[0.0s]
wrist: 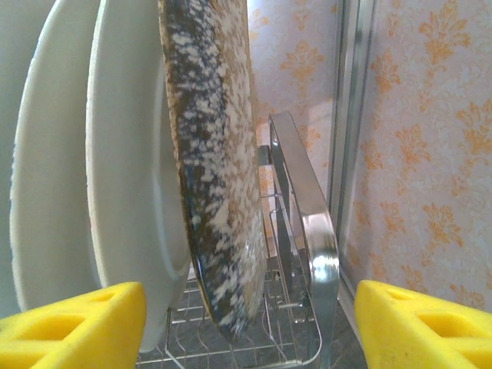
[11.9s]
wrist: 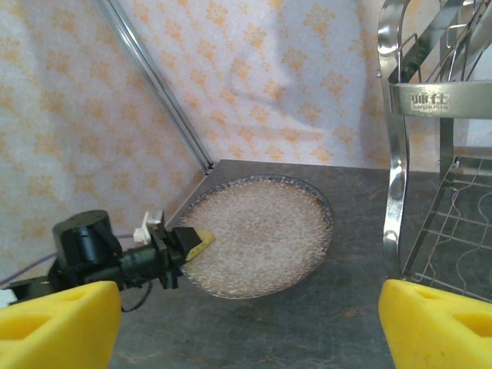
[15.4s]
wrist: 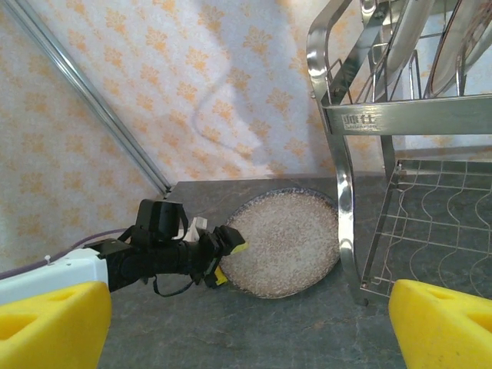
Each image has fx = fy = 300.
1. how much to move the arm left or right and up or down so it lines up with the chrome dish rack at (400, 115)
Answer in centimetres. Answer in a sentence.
In the wrist camera view, aligning the jaws with the chrome dish rack at (400, 115) takes a move of 11.4 cm to the right and 1.9 cm up.
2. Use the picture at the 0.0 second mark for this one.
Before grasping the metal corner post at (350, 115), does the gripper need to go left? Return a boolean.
false
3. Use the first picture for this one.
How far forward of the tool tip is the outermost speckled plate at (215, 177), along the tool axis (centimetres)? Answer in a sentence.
For the fingertips to be even with the outermost speckled plate at (215, 177), the arm must advance 1.5 cm.
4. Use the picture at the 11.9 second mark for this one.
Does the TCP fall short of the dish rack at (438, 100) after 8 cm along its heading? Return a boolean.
true
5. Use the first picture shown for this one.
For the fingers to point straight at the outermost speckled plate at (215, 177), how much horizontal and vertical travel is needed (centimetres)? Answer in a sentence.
For a straight-on approach to the outermost speckled plate at (215, 177), shift the end effector 1.1 cm to the left and 3.4 cm up.
